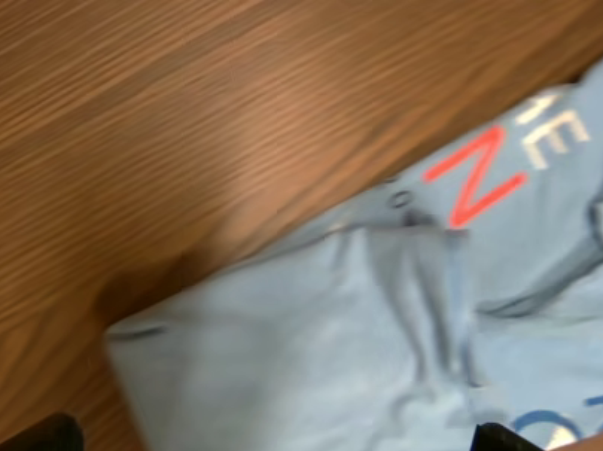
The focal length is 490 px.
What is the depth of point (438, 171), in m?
0.30
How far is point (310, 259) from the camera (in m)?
0.30
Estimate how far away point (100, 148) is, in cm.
27.8
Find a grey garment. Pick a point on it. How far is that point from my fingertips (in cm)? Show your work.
Where the fingertips would meet: at (272, 440), depth: about 9.5 cm
Grey garment: at (317, 371), depth: about 30.8 cm
Forward = object depth - fingertip depth = 30.8 - 9.5 = 21.3 cm
Right of the fingertips: about 2.7 cm
Down from the fingertips: about 3.2 cm
Distance = sqrt(forward^2 + right^2 + down^2) = sqrt(21.3^2 + 2.7^2 + 3.2^2) = 21.7 cm
